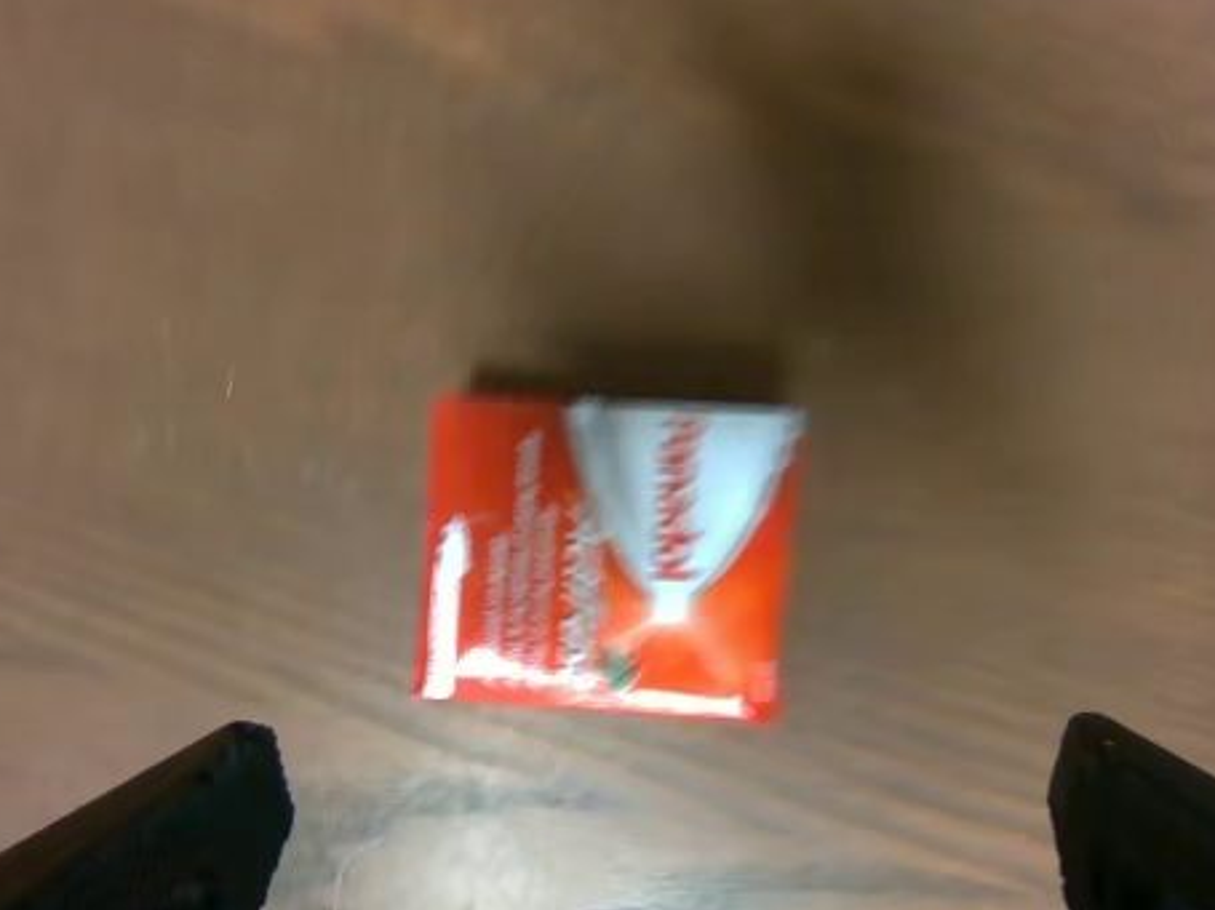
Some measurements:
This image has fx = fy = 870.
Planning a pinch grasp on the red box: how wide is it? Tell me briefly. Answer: roughly 0.083 metres
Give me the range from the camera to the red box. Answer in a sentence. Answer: Its depth is about 0.196 metres.
